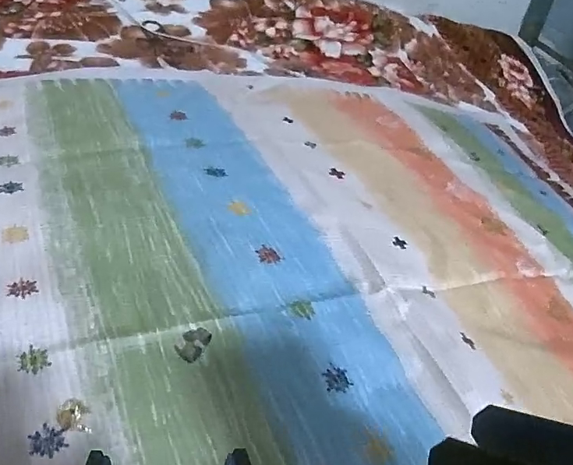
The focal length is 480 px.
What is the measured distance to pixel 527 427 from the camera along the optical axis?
15.4cm

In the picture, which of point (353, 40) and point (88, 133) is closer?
point (88, 133)

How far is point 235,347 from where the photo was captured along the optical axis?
0.310m

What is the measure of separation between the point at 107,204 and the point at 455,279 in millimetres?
333

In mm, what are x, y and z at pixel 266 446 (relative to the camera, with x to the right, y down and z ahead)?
(-9, 124, 261)

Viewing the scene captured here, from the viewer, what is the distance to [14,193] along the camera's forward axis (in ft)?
1.196

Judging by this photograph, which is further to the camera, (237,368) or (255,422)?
(237,368)

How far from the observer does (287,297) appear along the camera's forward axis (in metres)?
0.363

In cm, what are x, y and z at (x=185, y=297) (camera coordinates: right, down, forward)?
(-7.1, 4.6, 33.0)

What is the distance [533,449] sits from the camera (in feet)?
0.487

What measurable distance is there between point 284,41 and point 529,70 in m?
0.747

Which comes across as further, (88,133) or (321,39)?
(321,39)

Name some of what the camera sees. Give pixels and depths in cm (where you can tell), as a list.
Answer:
- floral blanket [79, 15]: 72.4 cm
- striped cloth [314, 271]: 39.5 cm
- small silver ring [192, 343]

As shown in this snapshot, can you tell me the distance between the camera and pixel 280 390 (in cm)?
29.4

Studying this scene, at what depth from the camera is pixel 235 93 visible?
2.106 ft

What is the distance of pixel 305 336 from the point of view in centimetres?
33.6

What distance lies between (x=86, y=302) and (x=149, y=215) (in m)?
0.109

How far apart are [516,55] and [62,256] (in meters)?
1.280
